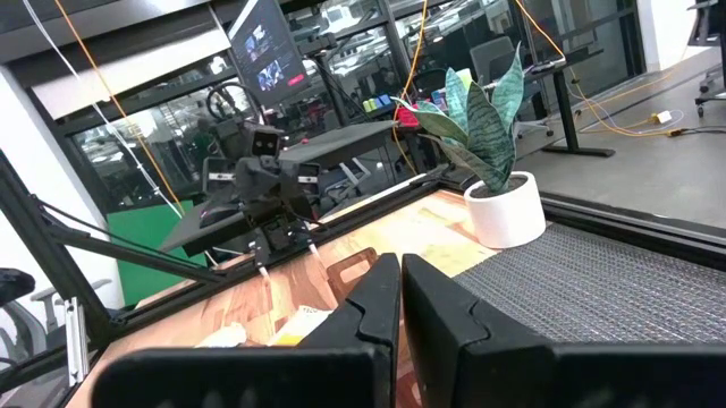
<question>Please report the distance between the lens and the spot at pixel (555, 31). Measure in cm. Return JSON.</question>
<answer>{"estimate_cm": 413.6}</answer>
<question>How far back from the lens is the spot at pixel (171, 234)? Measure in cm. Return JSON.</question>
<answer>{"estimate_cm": 118.4}</answer>
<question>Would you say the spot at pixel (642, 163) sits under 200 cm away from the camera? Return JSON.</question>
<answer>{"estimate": false}</answer>
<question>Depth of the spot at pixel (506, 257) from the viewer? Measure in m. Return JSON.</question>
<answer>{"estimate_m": 0.467}</answer>
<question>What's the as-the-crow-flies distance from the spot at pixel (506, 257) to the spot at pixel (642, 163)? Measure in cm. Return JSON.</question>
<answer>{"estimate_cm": 268.0}</answer>
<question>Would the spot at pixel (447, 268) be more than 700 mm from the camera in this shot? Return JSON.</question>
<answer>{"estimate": false}</answer>
